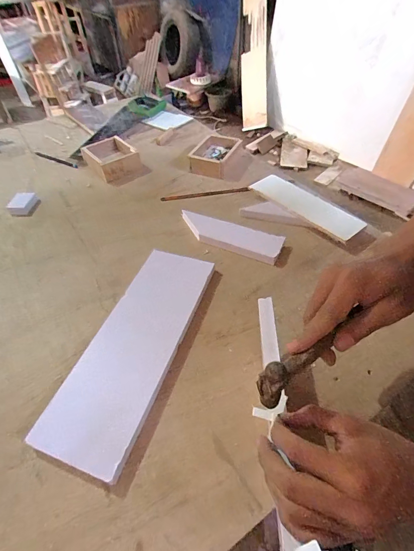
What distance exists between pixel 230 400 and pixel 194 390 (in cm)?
4.9

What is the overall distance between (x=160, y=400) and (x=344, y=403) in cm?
23.2

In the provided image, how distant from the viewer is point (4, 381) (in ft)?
1.366

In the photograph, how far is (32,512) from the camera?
31.8 centimetres

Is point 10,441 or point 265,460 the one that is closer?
point 265,460

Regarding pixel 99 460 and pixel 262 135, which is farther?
pixel 262 135

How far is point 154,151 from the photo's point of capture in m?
0.829

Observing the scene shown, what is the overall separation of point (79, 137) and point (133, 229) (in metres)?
0.516

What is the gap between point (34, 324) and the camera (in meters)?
0.476

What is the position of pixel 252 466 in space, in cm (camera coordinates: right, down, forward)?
(5.1, 21.3, 33.6)

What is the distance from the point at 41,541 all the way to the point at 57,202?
0.621 m

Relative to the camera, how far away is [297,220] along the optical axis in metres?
0.592

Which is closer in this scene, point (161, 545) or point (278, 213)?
point (161, 545)

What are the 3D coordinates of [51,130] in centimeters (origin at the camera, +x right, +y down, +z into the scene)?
(-48.3, -45.1, 93.5)

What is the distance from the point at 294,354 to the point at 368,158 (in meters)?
2.196

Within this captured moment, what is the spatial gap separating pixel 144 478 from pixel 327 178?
1.979 meters

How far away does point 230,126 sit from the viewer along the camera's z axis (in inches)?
103.45

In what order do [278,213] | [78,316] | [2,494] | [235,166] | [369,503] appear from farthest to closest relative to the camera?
[235,166] → [278,213] → [78,316] → [2,494] → [369,503]

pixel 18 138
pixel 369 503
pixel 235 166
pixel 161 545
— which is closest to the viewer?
pixel 369 503

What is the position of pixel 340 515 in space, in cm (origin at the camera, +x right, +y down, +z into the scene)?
(10.2, 18.3, 23.0)

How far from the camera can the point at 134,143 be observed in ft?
2.824

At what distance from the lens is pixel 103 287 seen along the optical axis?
51.9 centimetres

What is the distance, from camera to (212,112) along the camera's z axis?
2.583 metres
